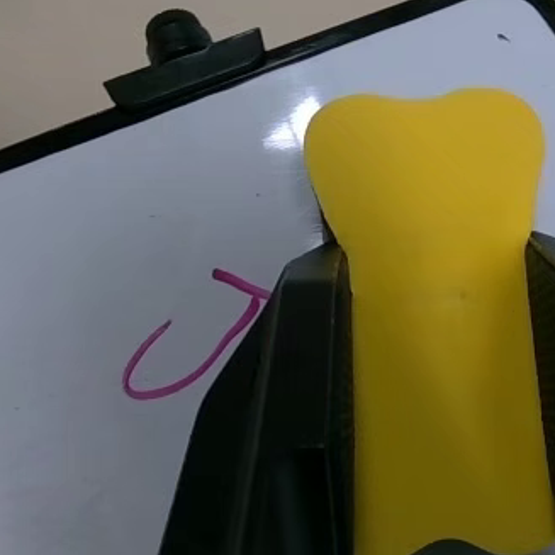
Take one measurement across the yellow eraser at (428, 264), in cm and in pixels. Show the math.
Actual span ≈ 6.1 cm
Endpoints: (421, 101), (442, 538)
Span in the image = √((442 − 421)² + (538 − 101)²) = 438 px
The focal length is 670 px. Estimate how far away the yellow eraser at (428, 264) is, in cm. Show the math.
Distance from the camera = focal length × actual span / span in the image = 670 × 6.1 / 438 = 9.3 cm
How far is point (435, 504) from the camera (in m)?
0.083
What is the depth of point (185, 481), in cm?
6.1
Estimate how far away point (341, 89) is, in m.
0.124
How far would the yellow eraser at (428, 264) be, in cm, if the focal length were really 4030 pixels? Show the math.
Distance from the camera = focal length × actual span / span in the image = 4030 × 6.1 / 438 = 56.1 cm
